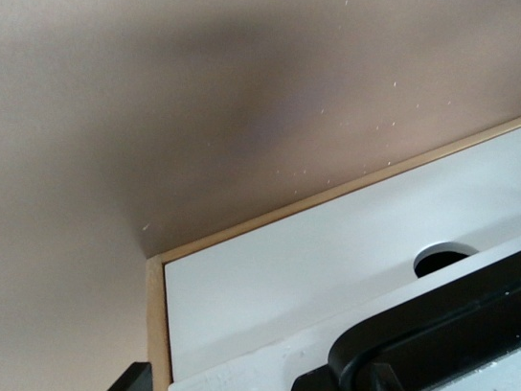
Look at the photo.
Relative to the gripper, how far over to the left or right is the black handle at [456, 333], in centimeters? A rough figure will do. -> right 9
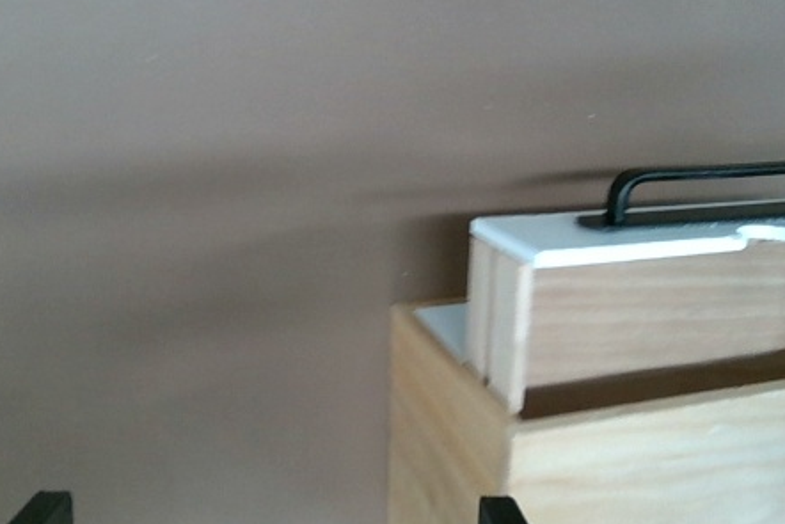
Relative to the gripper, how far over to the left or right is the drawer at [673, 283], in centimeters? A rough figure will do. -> right 26
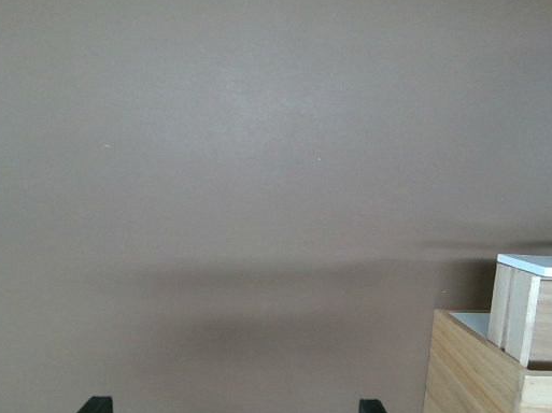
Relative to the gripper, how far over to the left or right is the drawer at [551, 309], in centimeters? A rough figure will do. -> right 31
